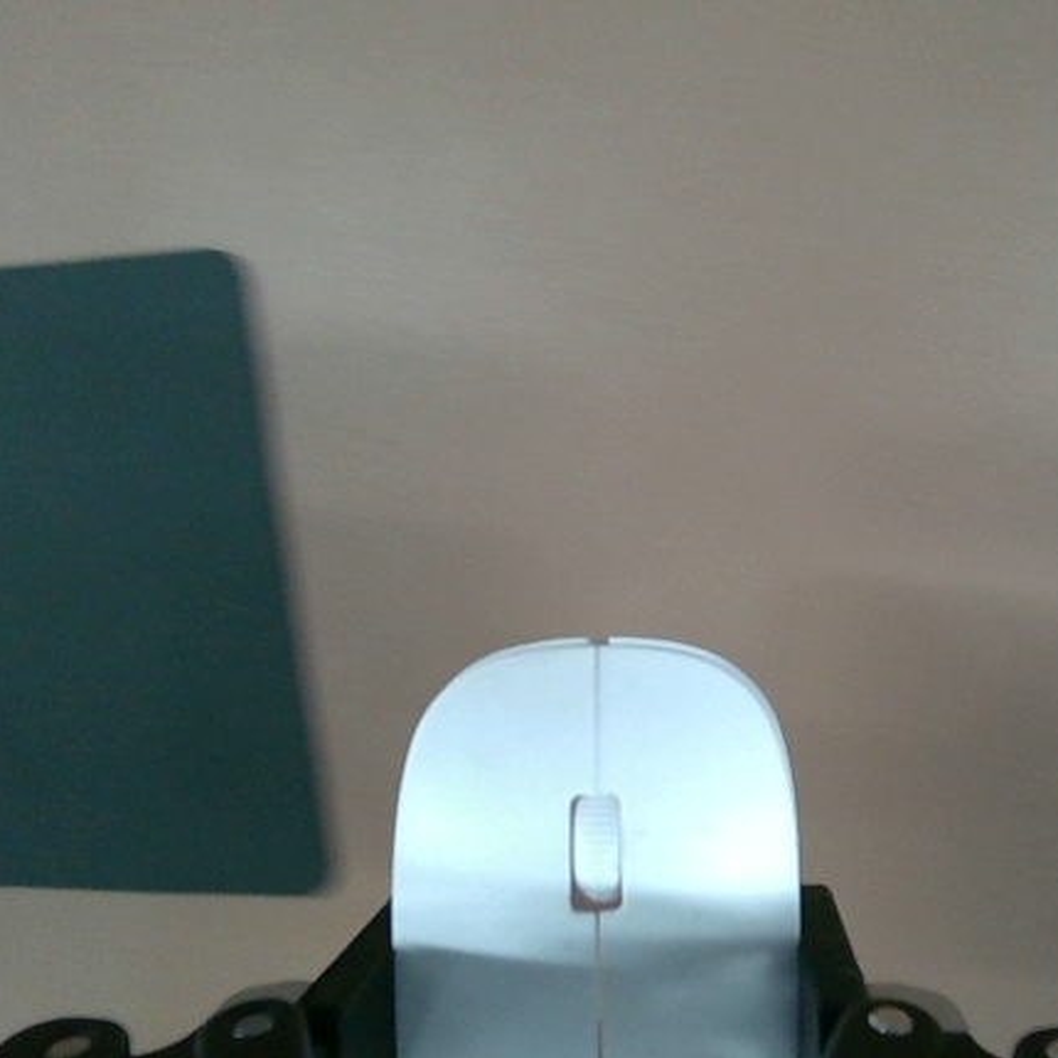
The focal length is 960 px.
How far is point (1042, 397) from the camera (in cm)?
25.6
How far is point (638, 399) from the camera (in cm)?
27.0
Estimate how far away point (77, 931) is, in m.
0.34
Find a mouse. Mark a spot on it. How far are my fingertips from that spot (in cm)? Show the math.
Where the fingertips would meet: at (609, 961), depth ~ 16.4 cm
Mouse: at (599, 818), depth ~ 13.1 cm
Forward = object depth - fingertip depth = 13.1 - 16.4 = -3.3 cm
Right of the fingertips ~ 0.1 cm
Down from the fingertips ~ -3.3 cm
Straight-line distance = sqrt(forward**2 + right**2 + down**2) = sqrt((-3.3)**2 + 0.1**2 + (-3.3)**2) = 4.7 cm
